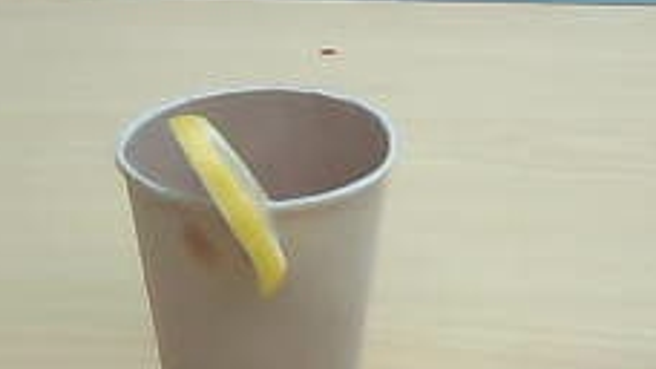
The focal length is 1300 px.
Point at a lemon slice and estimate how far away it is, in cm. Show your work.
Position in the image: (234, 194)
Edges: (191, 116), (283, 283)
Apparent size = √((283 − 191)² + (283 − 116)²) = 191 px
True size ≈ 4.4 cm
Depth = focal length × true size ÷ apparent size = 1300 × 4.4 ÷ 191 = 29.9 cm
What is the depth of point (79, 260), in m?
0.471
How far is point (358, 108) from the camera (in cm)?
36.9
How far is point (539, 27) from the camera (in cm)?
70.5
